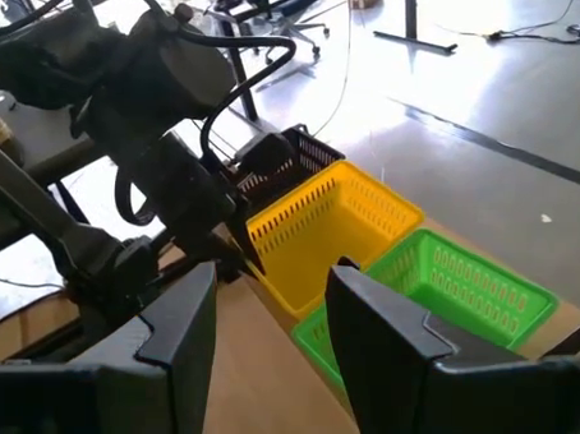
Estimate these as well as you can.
### the move, not forward, that aims the claw at the green basket at pixel (484, 298)? Use cm. A rough figure will do. Digits only. Count left and down as positive.
[-19, 13]

### Fingertips to the yellow basket at pixel (343, 217), what's the distance? Use cm. A rough figure will do. Digits only.
39

